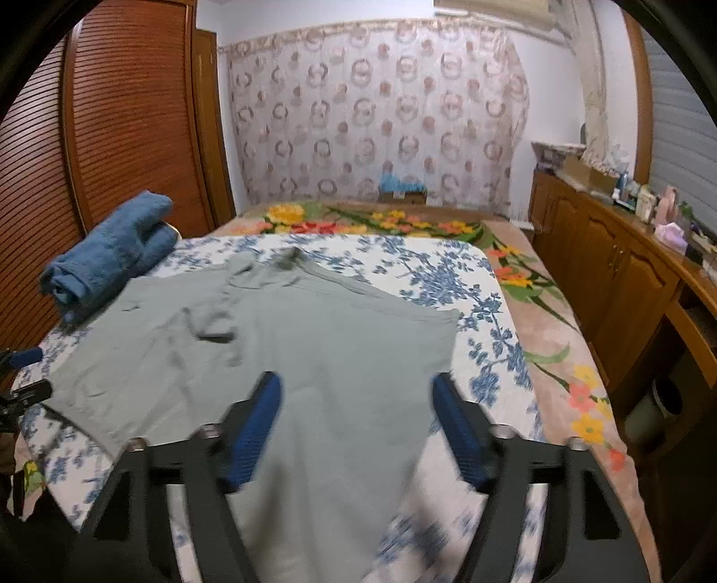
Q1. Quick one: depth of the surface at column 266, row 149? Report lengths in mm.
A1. approximately 1870 millimeters

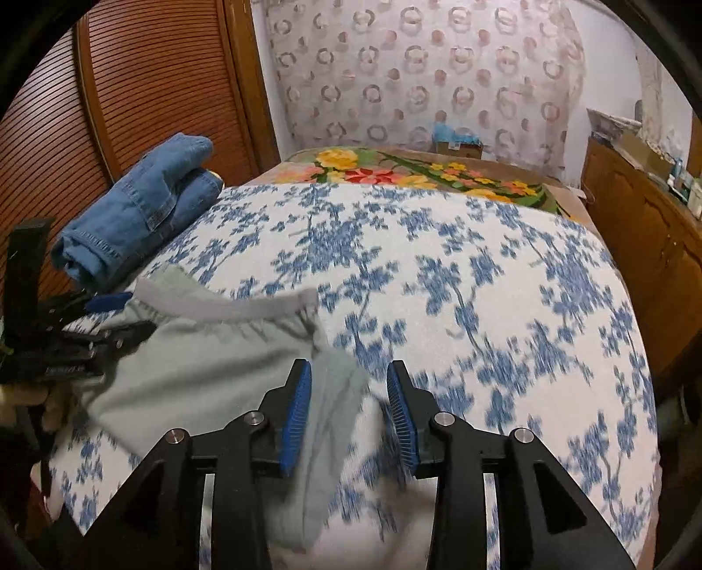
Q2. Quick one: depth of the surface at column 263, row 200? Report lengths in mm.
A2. approximately 359 millimeters

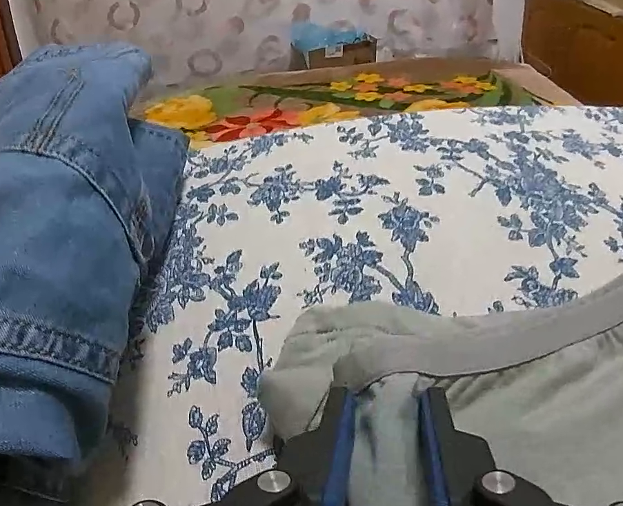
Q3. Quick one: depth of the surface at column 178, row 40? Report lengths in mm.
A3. approximately 1706 millimeters

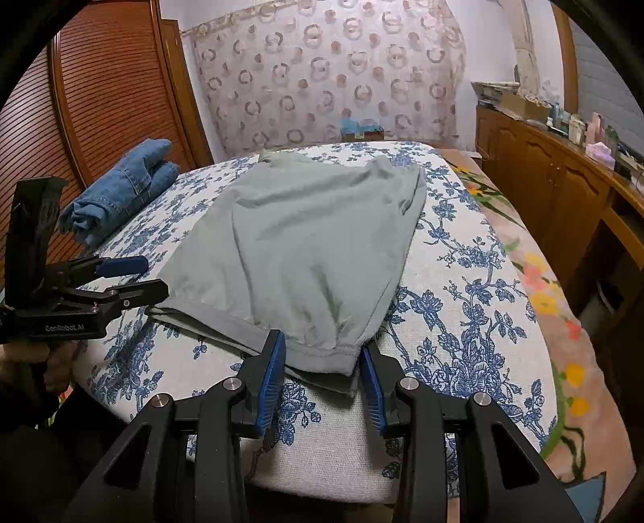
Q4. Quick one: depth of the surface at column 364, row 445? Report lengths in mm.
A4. approximately 91 millimeters

